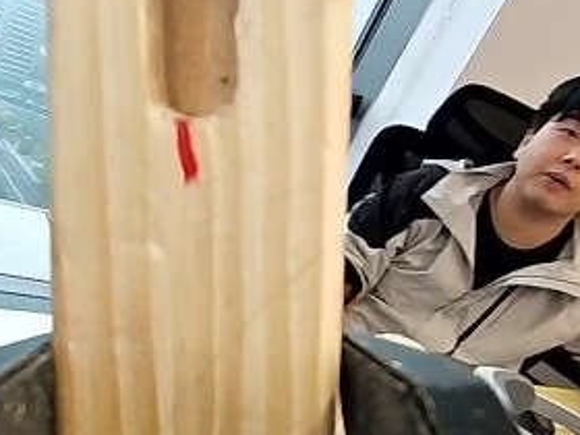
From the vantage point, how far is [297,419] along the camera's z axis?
86 millimetres

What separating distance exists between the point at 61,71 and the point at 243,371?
0.05m

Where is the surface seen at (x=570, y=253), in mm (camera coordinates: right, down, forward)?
(459, 67, 1121)

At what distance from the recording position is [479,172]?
1160mm

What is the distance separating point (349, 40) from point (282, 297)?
1.42 inches

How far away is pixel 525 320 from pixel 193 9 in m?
1.13

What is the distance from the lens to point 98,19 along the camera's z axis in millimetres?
87

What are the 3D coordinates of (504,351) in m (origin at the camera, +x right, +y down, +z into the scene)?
(0.368, 0.235, 1.129)

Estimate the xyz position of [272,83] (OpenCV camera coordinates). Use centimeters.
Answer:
(-0.3, -1.8, 8.9)

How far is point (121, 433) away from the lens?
0.271 feet

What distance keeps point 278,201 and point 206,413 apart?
0.102 ft

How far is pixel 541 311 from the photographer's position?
3.683 feet

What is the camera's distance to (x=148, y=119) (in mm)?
87

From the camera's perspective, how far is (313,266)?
88mm

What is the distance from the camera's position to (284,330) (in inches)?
3.39

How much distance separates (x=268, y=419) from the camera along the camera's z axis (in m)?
0.09
